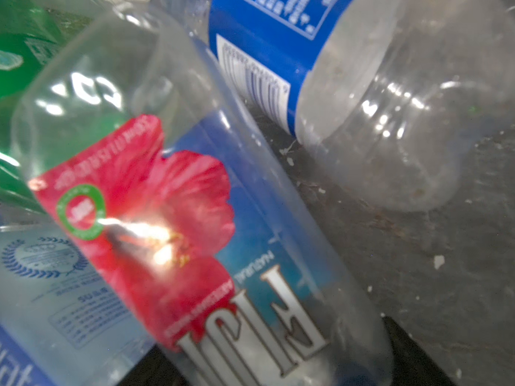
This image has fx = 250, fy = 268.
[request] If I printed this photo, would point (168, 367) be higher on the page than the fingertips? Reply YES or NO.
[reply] NO.
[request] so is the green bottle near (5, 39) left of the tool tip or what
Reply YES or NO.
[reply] YES
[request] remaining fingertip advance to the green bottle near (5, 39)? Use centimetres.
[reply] 5.3 cm in the pointing direction.
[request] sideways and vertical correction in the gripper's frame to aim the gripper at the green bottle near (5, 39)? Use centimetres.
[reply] It's 11.1 cm left and 9.2 cm up.
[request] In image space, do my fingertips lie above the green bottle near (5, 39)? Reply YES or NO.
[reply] NO.
